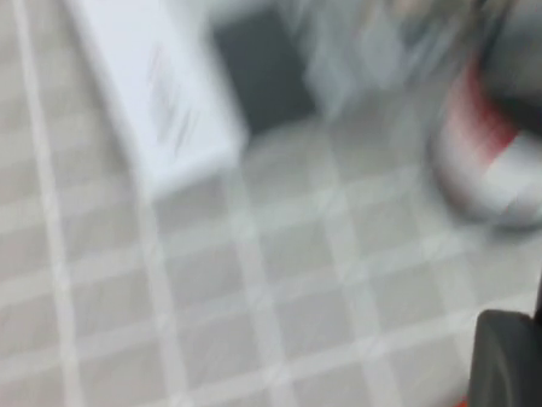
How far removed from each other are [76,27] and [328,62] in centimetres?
16.7

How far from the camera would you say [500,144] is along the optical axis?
33.3 centimetres

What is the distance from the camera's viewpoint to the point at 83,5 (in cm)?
45.6

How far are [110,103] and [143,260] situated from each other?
0.098m

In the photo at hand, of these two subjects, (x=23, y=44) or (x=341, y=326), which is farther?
(x=23, y=44)

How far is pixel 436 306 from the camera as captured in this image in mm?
390

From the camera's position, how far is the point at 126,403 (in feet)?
1.231

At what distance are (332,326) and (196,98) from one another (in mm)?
152

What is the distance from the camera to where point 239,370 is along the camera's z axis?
380 millimetres

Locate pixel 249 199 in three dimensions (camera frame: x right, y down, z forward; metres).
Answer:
(-0.013, -0.002, 0.420)

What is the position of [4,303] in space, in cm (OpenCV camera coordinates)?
(-14.5, 5.5, 40.1)

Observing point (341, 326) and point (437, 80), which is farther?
point (437, 80)

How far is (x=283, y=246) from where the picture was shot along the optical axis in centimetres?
40.7

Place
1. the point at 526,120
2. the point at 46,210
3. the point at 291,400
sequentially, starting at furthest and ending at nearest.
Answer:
the point at 46,210, the point at 291,400, the point at 526,120

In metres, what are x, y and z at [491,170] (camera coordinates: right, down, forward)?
(0.102, -0.015, 0.337)

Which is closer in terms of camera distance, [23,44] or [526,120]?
[526,120]

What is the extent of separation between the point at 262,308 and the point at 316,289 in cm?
3.1

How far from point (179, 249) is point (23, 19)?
0.192 m

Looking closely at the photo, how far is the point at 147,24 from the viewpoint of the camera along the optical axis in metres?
0.448

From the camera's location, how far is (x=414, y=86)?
0.439 m

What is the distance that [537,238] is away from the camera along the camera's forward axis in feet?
1.284

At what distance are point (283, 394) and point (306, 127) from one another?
15.3 cm

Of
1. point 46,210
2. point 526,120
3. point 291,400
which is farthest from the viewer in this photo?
point 46,210
